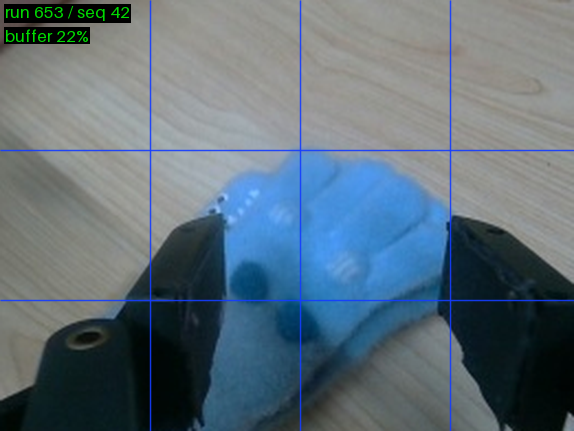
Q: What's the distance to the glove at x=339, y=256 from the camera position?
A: roughly 0.162 meters
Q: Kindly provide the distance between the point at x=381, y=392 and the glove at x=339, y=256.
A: roughly 0.047 meters
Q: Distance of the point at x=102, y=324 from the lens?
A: roughly 0.071 meters
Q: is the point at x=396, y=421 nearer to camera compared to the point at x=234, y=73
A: yep
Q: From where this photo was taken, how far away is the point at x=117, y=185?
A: roughly 0.209 meters
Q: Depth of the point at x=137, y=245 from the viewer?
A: roughly 0.193 meters
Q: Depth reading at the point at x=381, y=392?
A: roughly 0.156 meters
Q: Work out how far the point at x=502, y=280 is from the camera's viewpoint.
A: roughly 0.078 meters
